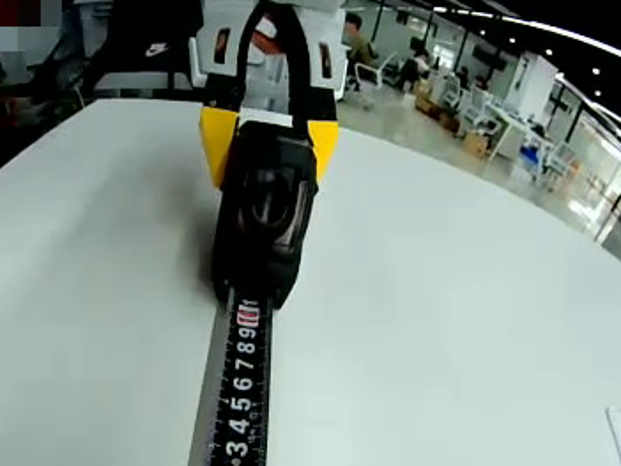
The spot at [128, 369] is at a depth of 14 cm.
In this image, the depth of the spot at [448, 225] is roughly 38 cm.
A string stretched from the spot at [496, 153] to the spot at [421, 32] would measure 224 cm.
Of the spot at [496, 153] and the spot at [545, 256], the one sitting further away is the spot at [496, 153].
From the lens, the spot at [89, 357] is about 14 cm away.
As far as I can tell, the spot at [489, 381] is 21 cm from the camera.
From the lens, the spot at [421, 32] is about 501 cm away.
